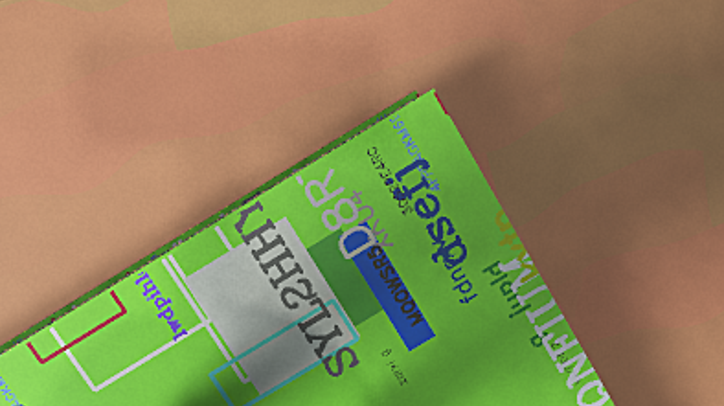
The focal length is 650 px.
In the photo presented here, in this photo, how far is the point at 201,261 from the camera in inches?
5.92

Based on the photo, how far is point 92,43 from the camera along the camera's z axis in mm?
157

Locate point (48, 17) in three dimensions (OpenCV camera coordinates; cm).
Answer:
(-7.8, -4.6, 15.4)

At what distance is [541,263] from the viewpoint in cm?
18.3

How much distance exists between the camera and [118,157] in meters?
0.16

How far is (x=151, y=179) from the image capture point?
0.538ft

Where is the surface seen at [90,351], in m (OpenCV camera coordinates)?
(-0.064, 0.035, 0.150)

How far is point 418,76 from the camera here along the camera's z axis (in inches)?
6.71

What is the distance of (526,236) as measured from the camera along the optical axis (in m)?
0.18

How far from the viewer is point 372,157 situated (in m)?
0.15
